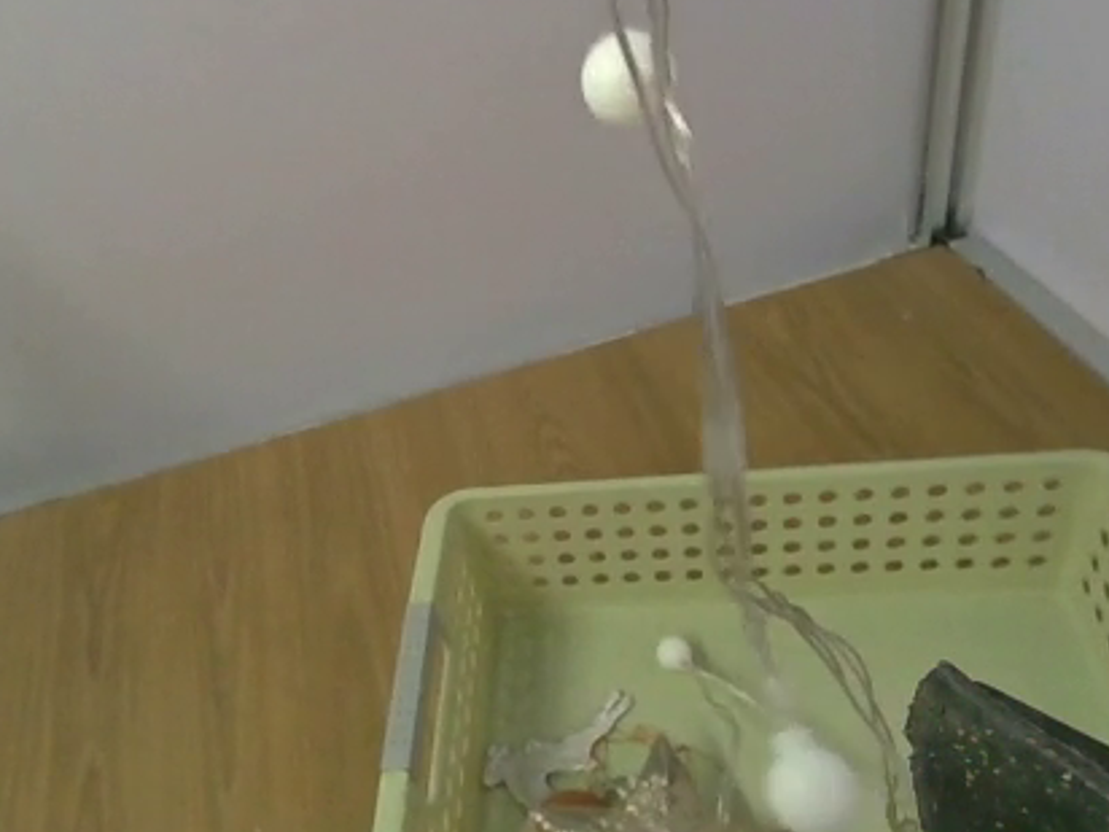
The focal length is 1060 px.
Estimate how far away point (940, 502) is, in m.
0.451
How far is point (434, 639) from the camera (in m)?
0.443
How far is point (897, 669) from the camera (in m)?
0.464
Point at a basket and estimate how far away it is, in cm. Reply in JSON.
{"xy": [1026, 569], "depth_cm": 46.7}
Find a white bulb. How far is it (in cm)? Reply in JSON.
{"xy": [811, 779], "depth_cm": 41.7}
